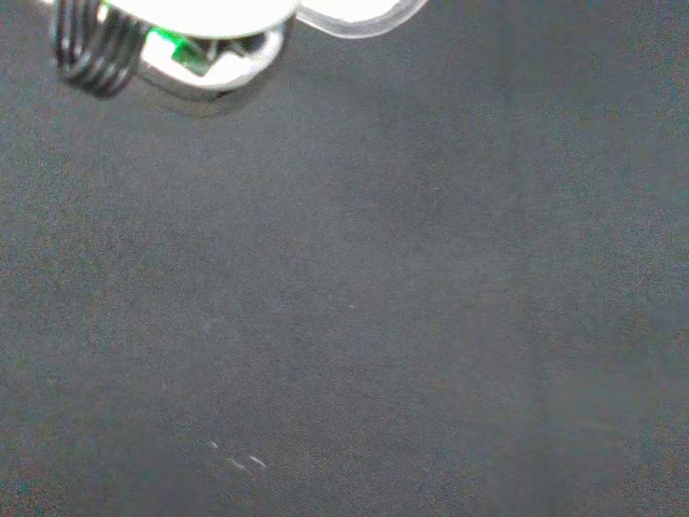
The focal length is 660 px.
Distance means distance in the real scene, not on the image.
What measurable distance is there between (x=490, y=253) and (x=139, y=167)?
14.5cm

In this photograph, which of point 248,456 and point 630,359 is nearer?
point 248,456

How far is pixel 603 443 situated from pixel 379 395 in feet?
0.270

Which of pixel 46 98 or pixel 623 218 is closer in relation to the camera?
pixel 46 98

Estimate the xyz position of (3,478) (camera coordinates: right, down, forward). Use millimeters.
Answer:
(-99, 63, 192)

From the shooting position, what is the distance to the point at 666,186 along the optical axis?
1.033 ft

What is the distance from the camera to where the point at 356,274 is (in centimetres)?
25.4

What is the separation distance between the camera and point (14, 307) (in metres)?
0.219

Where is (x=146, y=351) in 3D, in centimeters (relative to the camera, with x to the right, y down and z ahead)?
(-6.7, 3.1, 22.0)

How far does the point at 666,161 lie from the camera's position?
32.5 centimetres

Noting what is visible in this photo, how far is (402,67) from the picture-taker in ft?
1.061

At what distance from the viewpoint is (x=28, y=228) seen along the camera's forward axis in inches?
9.28

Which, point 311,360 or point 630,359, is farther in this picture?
point 630,359

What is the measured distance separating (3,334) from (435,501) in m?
0.149

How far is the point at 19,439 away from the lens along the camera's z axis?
0.198 metres

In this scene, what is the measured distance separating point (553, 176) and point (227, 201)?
15.0 centimetres

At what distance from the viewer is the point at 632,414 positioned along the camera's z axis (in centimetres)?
24.5

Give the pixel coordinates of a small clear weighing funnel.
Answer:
[361, 17]
